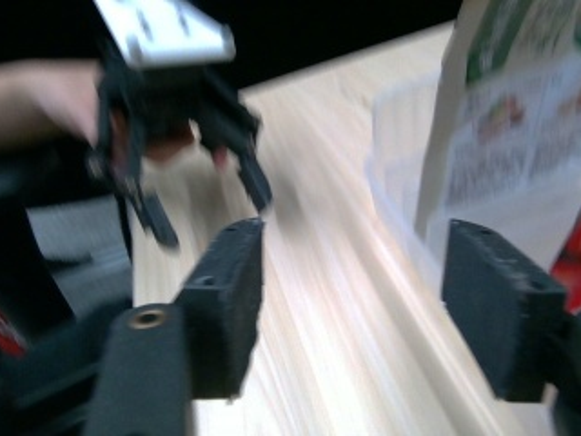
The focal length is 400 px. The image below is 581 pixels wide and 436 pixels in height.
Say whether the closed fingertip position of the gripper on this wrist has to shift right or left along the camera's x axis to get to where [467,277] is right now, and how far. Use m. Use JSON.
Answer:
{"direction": "right", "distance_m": 0.025}

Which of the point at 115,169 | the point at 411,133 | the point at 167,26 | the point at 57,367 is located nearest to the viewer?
the point at 167,26

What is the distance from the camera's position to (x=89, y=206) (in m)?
1.51

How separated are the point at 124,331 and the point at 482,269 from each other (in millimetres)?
70

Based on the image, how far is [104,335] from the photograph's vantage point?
0.34 m

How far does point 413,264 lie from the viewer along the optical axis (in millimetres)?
263

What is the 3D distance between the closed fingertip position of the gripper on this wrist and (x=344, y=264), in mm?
172

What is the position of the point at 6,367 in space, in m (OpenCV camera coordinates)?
(-0.227, 0.120, 0.330)

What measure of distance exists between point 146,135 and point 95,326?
0.17 metres

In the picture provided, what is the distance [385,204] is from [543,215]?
12.1 cm

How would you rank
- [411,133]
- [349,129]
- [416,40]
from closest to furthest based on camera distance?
1. [411,133]
2. [349,129]
3. [416,40]

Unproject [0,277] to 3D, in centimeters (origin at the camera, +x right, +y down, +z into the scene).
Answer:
(-29.6, 6.1, 42.2)

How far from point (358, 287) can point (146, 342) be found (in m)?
0.21

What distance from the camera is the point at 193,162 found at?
0.42 meters

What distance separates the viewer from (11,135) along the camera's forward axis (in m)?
0.35

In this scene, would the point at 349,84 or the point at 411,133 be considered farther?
the point at 349,84

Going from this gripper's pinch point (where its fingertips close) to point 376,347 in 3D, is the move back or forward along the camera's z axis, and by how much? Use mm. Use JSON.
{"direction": "forward", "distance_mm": 119}

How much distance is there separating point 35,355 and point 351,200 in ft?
0.94

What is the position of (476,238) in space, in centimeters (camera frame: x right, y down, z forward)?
(4.2, 0.5, 8.7)

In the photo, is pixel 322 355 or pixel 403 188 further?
pixel 403 188

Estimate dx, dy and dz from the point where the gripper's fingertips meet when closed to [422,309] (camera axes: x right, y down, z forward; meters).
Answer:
(0.066, 0.051, 0.129)

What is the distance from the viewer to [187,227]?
1.130 ft

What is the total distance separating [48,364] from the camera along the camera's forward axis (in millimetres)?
322

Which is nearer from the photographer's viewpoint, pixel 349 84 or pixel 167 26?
pixel 167 26

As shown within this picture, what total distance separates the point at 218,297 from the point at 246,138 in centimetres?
22.7

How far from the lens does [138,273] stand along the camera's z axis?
318 millimetres

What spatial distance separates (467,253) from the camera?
8.8 cm
